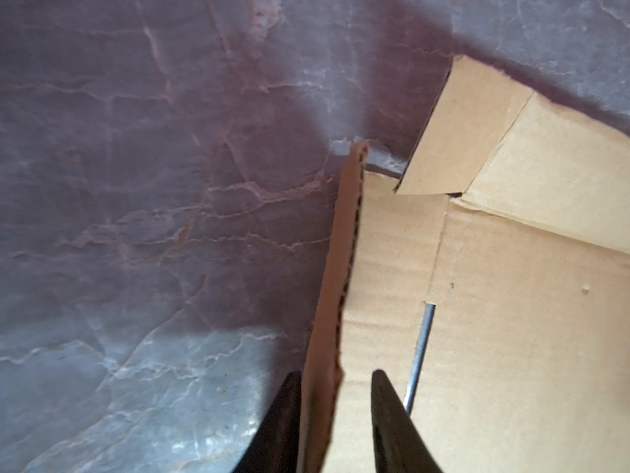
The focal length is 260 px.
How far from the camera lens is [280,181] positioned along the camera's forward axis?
0.357 ft

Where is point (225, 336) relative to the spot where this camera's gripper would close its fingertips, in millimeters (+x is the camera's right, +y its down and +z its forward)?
(-44, -11, 18)

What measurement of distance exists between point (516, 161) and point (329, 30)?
92mm

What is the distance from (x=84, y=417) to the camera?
0.353ft

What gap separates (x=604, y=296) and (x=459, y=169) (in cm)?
14.2

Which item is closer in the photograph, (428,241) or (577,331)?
(428,241)

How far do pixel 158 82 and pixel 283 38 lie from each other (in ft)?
0.157

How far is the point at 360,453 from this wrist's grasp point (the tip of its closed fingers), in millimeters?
64

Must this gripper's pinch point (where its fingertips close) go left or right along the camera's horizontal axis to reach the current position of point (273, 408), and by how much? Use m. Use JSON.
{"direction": "left", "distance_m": 0.020}

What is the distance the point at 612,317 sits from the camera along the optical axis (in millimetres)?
153

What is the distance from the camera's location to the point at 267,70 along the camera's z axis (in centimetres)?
10.3

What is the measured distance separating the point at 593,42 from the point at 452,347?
0.553ft

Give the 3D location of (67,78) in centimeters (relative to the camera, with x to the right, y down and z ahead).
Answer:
(-8.0, -4.8, 9.3)

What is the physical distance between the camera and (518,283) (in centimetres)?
13.5

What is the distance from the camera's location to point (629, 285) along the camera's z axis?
0.152 m

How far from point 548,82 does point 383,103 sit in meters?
0.093

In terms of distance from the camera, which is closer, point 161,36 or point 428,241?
point 161,36

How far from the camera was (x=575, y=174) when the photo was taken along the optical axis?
0.112 m

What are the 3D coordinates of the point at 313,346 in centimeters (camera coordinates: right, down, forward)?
(0.0, 4.4, 11.6)

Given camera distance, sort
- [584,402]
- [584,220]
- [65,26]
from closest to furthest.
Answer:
1. [65,26]
2. [584,220]
3. [584,402]

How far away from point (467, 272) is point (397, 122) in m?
0.077

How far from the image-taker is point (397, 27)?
10.9 centimetres

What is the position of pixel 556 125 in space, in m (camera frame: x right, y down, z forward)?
(0.096, -0.041, 0.098)

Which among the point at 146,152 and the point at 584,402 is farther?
the point at 584,402

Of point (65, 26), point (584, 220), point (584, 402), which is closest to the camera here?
point (65, 26)

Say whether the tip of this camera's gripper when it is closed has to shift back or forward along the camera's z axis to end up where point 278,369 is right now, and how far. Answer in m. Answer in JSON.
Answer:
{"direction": "forward", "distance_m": 0.024}

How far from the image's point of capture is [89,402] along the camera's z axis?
10.7 cm
